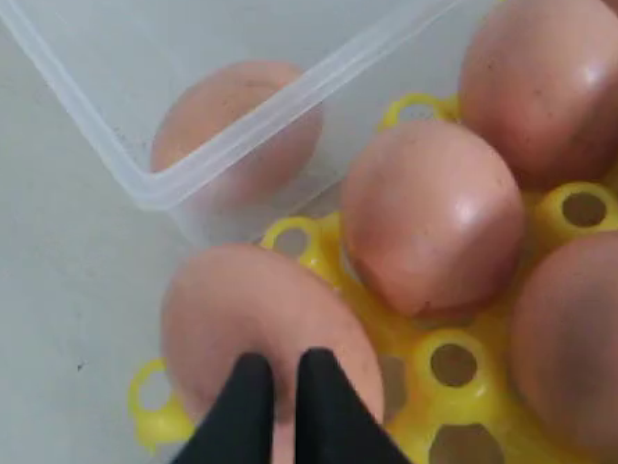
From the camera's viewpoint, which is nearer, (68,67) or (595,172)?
(595,172)

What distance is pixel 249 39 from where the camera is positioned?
27.2cm

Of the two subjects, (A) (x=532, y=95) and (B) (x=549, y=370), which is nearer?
(B) (x=549, y=370)

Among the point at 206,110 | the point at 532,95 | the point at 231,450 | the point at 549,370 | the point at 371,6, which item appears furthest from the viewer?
the point at 371,6

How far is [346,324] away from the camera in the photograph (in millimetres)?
132

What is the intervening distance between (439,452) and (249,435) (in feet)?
0.205

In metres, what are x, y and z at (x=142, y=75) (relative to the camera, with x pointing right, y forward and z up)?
(-0.067, 0.271, 0.062)

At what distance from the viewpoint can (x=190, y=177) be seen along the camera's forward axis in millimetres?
172

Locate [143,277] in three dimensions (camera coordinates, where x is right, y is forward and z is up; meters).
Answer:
(-0.055, 0.225, -0.015)

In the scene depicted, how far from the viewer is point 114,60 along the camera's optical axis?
277 mm

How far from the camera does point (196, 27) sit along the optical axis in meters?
0.280

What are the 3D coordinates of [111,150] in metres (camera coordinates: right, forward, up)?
(-0.050, 0.170, 0.020)

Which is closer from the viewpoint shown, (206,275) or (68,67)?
(206,275)

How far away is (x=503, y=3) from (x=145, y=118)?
143 mm

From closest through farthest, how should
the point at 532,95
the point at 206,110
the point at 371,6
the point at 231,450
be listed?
the point at 231,450, the point at 532,95, the point at 206,110, the point at 371,6

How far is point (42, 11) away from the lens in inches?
11.75

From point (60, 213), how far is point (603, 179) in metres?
0.177

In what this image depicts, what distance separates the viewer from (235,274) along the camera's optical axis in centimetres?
13.4

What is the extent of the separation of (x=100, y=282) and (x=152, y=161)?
0.052m

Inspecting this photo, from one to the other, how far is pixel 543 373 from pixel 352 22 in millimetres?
178

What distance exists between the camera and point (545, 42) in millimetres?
158

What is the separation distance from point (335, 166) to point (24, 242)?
112 mm

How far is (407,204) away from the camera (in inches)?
5.55
